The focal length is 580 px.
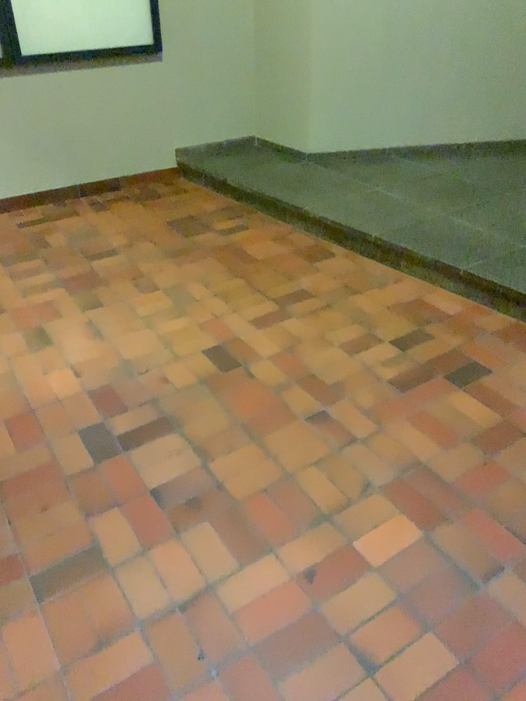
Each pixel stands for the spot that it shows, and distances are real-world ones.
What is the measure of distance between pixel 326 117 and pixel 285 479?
9.98 ft

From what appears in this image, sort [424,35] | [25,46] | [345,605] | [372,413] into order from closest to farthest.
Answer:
[345,605] < [372,413] < [25,46] < [424,35]

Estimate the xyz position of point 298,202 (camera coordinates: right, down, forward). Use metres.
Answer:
(0.23, -0.88, 3.63)

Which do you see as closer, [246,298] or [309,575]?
[309,575]

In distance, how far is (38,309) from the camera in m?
2.83

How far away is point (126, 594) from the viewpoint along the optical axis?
1547mm

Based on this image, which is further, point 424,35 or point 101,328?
point 424,35

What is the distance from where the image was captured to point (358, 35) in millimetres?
3883

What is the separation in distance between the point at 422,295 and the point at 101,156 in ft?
8.19

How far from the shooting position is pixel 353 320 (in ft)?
8.85

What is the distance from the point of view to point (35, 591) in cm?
156

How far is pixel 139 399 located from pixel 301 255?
149cm

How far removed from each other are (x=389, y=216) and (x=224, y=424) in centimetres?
184

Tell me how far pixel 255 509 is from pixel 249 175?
283cm

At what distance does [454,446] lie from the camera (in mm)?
2002

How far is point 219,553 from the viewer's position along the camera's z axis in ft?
5.41

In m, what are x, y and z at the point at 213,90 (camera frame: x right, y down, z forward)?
(-0.36, -1.88, 4.32)

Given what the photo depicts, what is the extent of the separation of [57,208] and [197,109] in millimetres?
1279

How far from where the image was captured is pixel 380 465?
1.93m

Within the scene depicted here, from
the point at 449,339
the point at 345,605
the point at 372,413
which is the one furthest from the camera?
the point at 449,339

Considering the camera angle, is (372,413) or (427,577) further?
(372,413)

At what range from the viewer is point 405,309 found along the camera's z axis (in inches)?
109

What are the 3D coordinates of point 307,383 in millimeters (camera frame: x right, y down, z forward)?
(178, 161, 2303)
